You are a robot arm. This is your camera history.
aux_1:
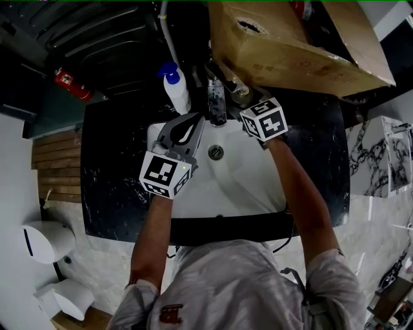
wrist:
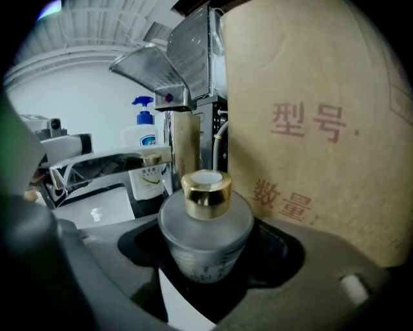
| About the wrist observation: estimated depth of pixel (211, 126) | 43.5 cm. |
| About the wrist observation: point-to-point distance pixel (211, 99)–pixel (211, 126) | 12.3 cm. |
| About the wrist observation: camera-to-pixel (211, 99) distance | 39.6 cm. |
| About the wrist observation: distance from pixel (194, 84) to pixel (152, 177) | 52.4 cm. |
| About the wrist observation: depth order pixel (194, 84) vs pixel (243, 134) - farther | Pixel (194, 84). |
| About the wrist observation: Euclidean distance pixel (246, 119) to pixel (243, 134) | 1.5 cm. |
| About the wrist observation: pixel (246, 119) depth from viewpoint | 8.5 cm. |
